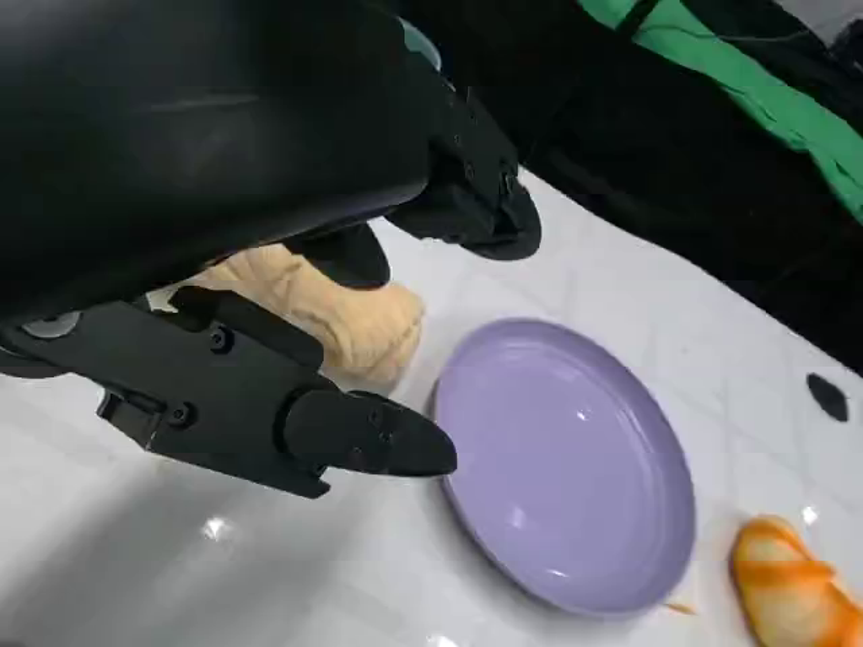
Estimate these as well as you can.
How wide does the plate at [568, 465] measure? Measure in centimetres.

The plate at [568, 465]: about 19.1 cm.

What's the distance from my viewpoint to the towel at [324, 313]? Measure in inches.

Maybe 11.3 in.

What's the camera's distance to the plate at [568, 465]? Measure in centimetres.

Approximately 34.9 cm.

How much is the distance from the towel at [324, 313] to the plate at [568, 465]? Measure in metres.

~0.188 m

